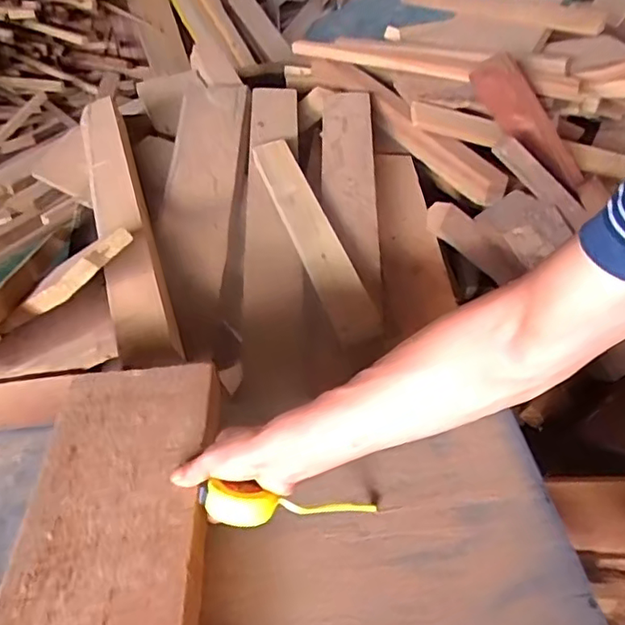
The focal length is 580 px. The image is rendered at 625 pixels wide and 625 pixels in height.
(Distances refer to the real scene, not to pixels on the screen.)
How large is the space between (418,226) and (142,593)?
40.92 inches

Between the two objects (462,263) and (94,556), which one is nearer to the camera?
(94,556)

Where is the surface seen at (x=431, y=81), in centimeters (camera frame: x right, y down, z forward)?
(31.1, -60.5, 152.0)

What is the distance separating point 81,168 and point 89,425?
1.06 m

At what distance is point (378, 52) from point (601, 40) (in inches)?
22.52

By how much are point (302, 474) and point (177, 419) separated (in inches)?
7.55

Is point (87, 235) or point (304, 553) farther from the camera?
point (87, 235)

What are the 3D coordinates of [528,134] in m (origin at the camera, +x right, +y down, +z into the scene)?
(0.498, -0.410, 1.334)

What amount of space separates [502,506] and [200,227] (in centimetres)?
85.7

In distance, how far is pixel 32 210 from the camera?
97.48 inches

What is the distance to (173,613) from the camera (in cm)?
49.8

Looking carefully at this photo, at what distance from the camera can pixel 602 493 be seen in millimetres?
1208

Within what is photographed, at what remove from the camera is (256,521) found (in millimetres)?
542

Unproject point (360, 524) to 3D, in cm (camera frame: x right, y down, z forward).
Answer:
(5.0, 22.1, 60.7)

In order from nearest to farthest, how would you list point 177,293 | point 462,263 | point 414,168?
1. point 177,293
2. point 414,168
3. point 462,263

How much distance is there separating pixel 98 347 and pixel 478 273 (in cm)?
101.4

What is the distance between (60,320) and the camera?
127.9 centimetres

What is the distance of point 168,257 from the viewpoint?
1.18m

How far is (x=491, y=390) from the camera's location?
438mm

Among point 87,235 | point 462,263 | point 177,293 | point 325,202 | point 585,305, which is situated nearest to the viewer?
point 585,305

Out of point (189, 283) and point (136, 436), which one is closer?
point (136, 436)

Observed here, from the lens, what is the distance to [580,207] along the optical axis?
1297mm

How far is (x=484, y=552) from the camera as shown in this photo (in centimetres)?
57.8
